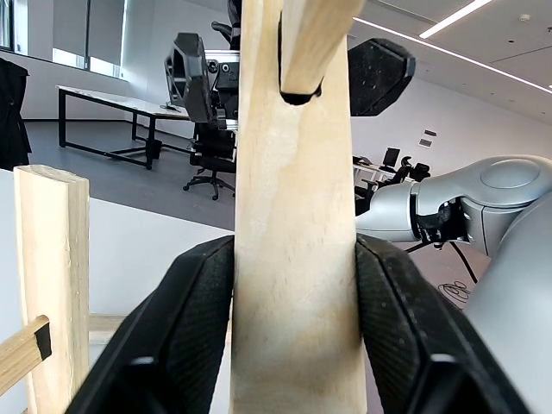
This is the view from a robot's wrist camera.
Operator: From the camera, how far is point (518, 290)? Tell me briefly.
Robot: 20.8 cm.
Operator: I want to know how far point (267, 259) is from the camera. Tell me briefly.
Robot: Roughly 8.3 cm from the viewpoint.
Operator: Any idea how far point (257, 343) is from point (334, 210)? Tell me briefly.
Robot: Straight line: 4.8 cm.
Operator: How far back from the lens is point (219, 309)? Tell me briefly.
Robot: Close to 7.5 cm.
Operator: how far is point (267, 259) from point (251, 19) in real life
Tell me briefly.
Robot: ~7.9 cm
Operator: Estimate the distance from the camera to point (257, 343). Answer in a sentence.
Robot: Its depth is about 7.9 cm.
